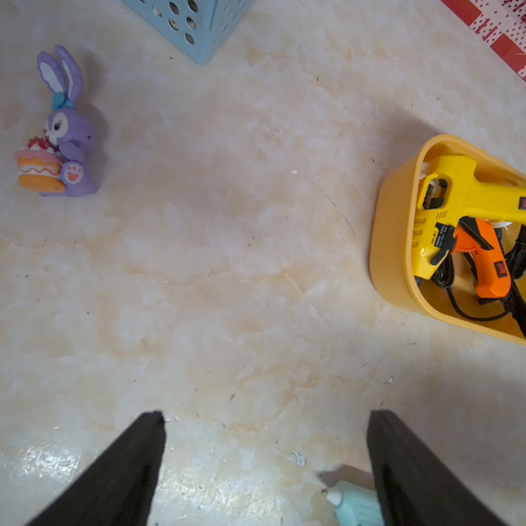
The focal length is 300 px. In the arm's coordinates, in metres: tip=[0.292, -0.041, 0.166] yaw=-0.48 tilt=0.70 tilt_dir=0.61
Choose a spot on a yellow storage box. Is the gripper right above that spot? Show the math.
Yellow storage box: pixel (391, 236)
Going straight down, the gripper lands at: (194, 353)
Offset right in the picture ≈ 0.164 m
Offset up in the picture ≈ 0.093 m
Picture right, in the arm's axes = (cos(yaw), sin(yaw)) = (cos(-0.48), sin(-0.48)) = (0.887, -0.462)
Picture up, in the arm's axes = (-sin(yaw), cos(yaw)) = (0.462, 0.887)
Move = offset right × picture right + offset up × picture up = 0.164 × (0.887, -0.462) + 0.093 × (0.462, 0.887) = (0.188, 0.007) m
New position = tip + move = (0.292, -0.041) + (0.188, 0.007) = (0.480, -0.034) m
Distance to move = √(0.188² + 0.007²) = 0.188 m
Lined up (within 0.02 m)? 0.188 ≥ 0.02, so no
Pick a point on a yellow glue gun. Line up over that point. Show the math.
Yellow glue gun: pixel (477, 197)
Going straight down, the gripper lands at: (194, 353)
Offset right in the picture ≈ 0.224 m
Offset up in the picture ≈ 0.124 m
Picture right, in the arm's axes = (cos(yaw), sin(yaw)) = (cos(-0.48), sin(-0.48)) = (0.887, -0.462)
Picture up, in the arm's axes = (-sin(yaw), cos(yaw)) = (0.462, 0.887)
Move = offset right × picture right + offset up × picture up = 0.224 × (0.887, -0.462) + 0.124 × (0.462, 0.887) = (0.256, 0.006) m
New position = tip + move = (0.292, -0.041) + (0.256, 0.006) = (0.548, -0.035) m
Distance to move = √(0.256² + 0.006²) = 0.256 m
Lined up before the move (within 0.02 m)? 0.256 ≥ 0.02, so no
